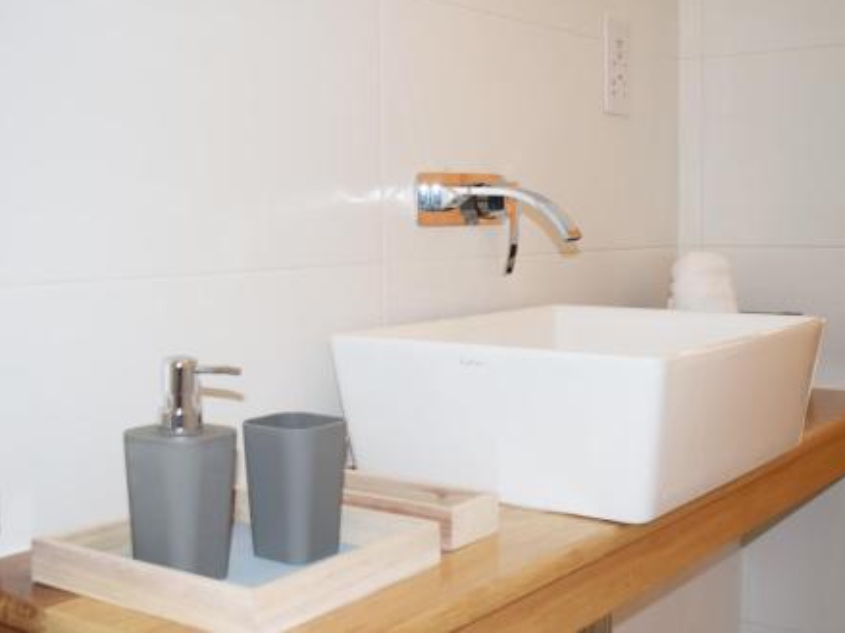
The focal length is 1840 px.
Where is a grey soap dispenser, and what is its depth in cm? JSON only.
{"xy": [181, 478], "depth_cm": 137.1}
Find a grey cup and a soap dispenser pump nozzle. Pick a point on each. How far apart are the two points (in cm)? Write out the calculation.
Grey cup: at (295, 485), depth ≈ 143.8 cm
Soap dispenser pump nozzle: at (185, 393), depth ≈ 139.7 cm
Difference in the image plane ≈ 10.9 cm
Depth difference = 143.8 - 139.7 = 4.1 cm
Distance = sqrt(difference in the image plane^2 + depth difference^2) = sqrt(10.9^2 + 4.1^2) = 11.6 cm
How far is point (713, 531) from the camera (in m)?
1.771
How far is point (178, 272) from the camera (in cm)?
162.1
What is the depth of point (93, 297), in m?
1.538
